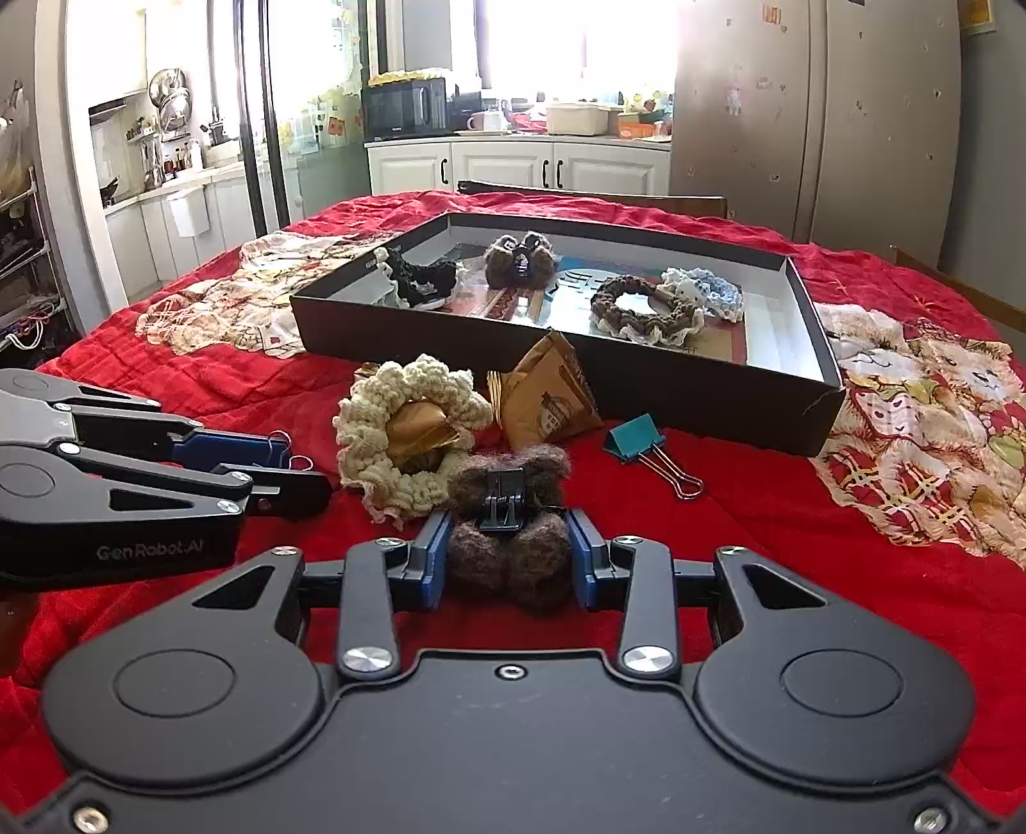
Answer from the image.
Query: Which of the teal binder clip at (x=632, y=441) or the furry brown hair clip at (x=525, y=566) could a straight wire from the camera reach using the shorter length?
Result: the furry brown hair clip
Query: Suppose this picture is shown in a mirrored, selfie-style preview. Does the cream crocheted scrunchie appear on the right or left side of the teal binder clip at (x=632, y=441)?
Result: right
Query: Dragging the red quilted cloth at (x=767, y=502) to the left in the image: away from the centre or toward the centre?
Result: toward the centre
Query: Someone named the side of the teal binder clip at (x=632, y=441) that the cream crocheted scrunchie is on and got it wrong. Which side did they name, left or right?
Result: right
